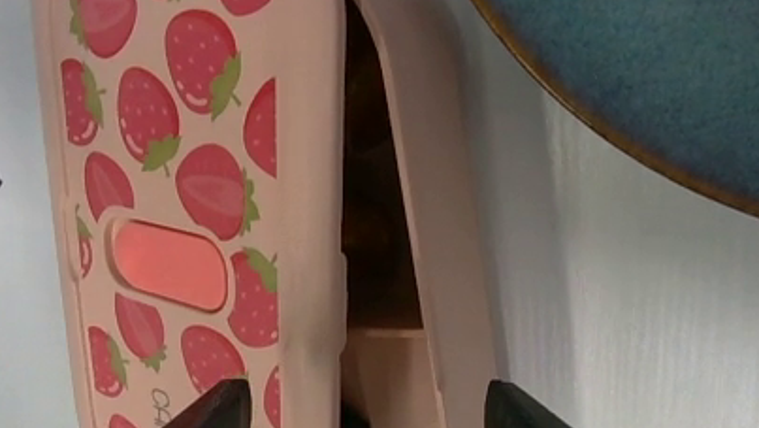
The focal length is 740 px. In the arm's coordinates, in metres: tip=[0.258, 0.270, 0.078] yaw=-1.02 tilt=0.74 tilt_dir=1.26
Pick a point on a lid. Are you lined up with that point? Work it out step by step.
Lid: at (189, 180)
Spot straight below the gripper: (447, 334)
Error right in the picture: about -0.056 m
Error up in the picture: about 0.038 m
Picture right, in the arm's axes = (cos(yaw), sin(yaw)) = (cos(-1.02), sin(-1.02)) = (0.523, -0.852)
Picture up, in the arm's axes = (-sin(yaw), cos(yaw)) = (0.852, 0.523)
Move = error right * picture right + error up * picture up = -0.056 * (0.523, -0.852) + 0.038 * (0.852, 0.523) = (0.003, 0.068) m
New position = tip + move = (0.258, 0.270) + (0.003, 0.068) = (0.261, 0.338) m
Distance to move = sqrt(0.003^2 + 0.068^2) = 0.068 m
Lined up (within 0.02 m)? 0.068 >= 0.02, so no
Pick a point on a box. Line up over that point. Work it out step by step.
Box: at (447, 408)
Spot straight below the gripper: (447, 334)
Error right in the picture: about 0.007 m
Error up in the picture: about -0.011 m
Picture right, in the arm's axes = (cos(yaw), sin(yaw)) = (cos(-1.02), sin(-1.02)) = (0.523, -0.852)
Picture up, in the arm's axes = (-sin(yaw), cos(yaw)) = (0.852, 0.523)
Move = error right * picture right + error up * picture up = 0.007 * (0.523, -0.852) + (-0.011) * (0.852, 0.523) = (-0.006, -0.012) m
New position = tip + move = (0.258, 0.270) + (-0.006, -0.012) = (0.252, 0.258) m
Distance to move = sqrt((-0.006)^2 + (-0.012)^2) = 0.013 m
Already lined up (within 0.02 m)? 0.013 < 0.02, so yes
